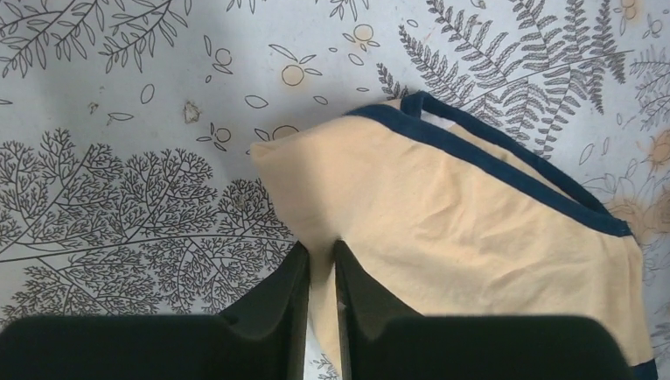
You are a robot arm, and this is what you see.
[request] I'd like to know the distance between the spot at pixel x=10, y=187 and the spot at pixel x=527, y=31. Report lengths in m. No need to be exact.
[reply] roughly 0.22 m
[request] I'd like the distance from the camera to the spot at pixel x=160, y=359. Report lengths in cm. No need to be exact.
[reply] roughly 3 cm
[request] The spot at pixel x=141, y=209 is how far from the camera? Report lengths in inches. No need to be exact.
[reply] roughly 5 in
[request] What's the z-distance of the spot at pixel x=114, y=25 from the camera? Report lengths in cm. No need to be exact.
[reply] roughly 13 cm
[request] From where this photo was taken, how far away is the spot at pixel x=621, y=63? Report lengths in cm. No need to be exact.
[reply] roughly 19 cm
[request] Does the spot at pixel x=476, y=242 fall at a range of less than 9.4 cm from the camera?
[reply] nope
